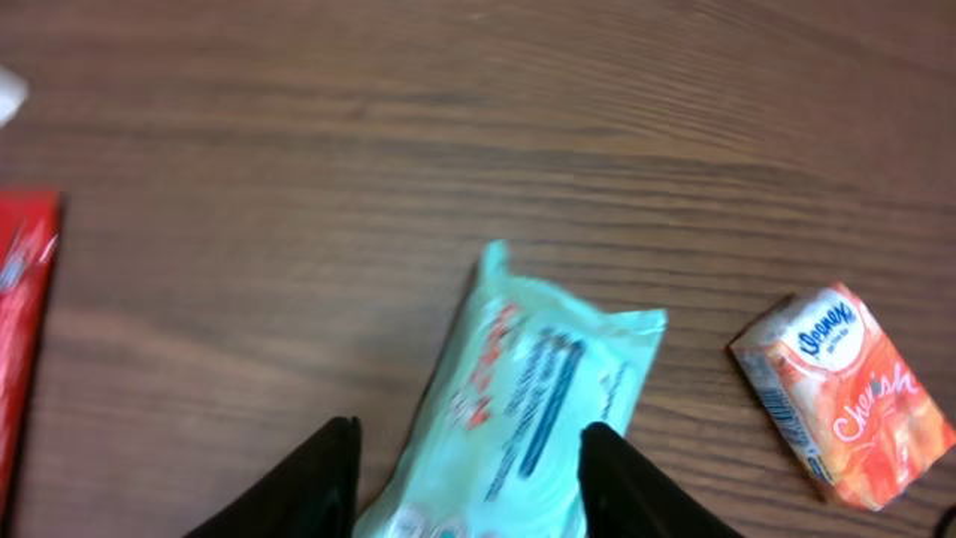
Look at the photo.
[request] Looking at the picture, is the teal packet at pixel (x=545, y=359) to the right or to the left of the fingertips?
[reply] right
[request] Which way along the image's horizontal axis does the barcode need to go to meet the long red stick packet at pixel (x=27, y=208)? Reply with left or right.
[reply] left
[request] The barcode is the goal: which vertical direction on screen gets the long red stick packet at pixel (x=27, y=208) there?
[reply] down
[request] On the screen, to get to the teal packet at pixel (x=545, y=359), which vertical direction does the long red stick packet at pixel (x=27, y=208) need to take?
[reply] down
